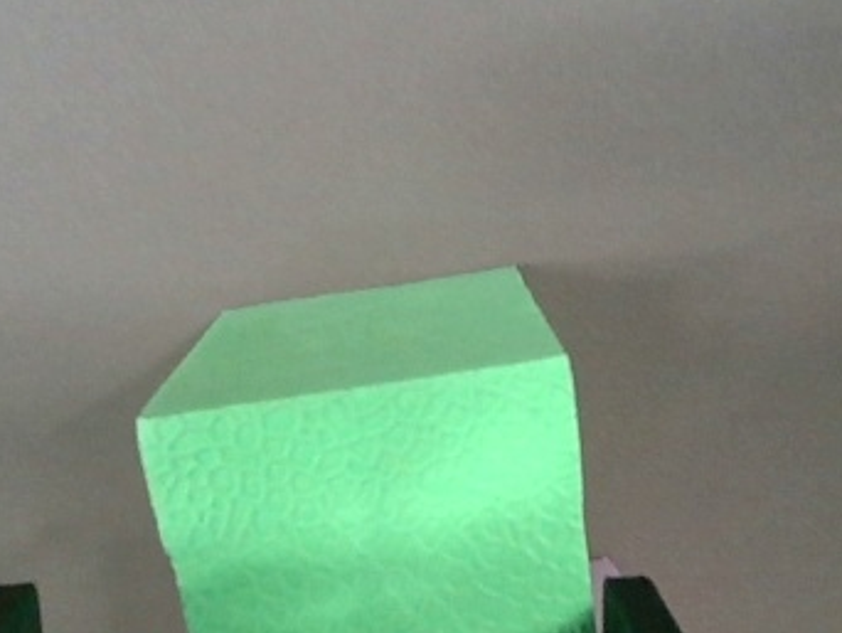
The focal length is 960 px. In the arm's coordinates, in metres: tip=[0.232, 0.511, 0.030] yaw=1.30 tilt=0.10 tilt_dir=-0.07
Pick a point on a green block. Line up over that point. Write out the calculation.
Green block: pixel (377, 528)
Spot straight below the gripper: (327, 592)
Offset right in the image: about 0.009 m
Offset up in the image: about 0.027 m
Image right, in the arm's axes = (cos(yaw), sin(yaw)) = (cos(1.30), sin(1.30)) = (0.267, 0.964)
Image up, in the arm's axes = (-sin(yaw), cos(yaw)) = (-0.964, 0.267)
Move = offset right * image right + offset up * image up = 0.009 * (0.267, 0.964) + 0.027 * (-0.964, 0.267) = (-0.024, 0.016) m
New position = tip + move = (0.232, 0.511) + (-0.024, 0.016) = (0.208, 0.527) m
Length of the move = sqrt((-0.024)^2 + 0.016^2) = 0.029 m
Lined up before moving (within 0.02 m)? 0.029 >= 0.02, so no
